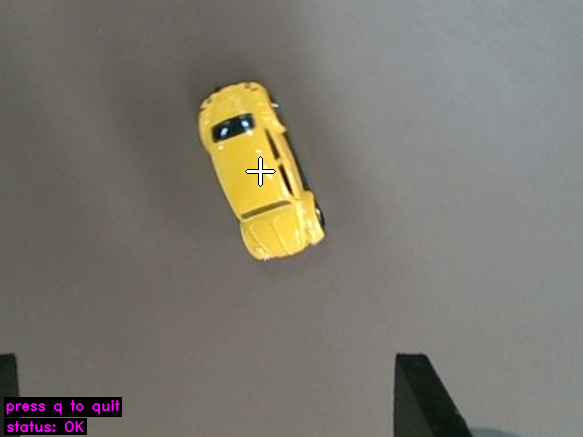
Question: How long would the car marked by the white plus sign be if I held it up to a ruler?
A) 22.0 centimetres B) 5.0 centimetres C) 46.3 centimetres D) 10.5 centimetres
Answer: D) 10.5 centimetres

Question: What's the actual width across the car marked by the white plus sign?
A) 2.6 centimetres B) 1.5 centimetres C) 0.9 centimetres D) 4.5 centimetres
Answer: D) 4.5 centimetres

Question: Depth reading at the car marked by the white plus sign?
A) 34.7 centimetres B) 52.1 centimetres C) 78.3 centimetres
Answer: A) 34.7 centimetres

